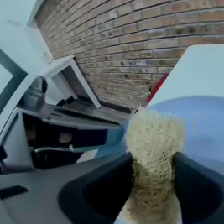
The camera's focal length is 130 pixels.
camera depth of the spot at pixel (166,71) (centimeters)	72.4
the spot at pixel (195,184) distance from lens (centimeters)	6.0
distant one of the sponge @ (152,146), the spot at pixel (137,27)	spot at pixel (137,27)
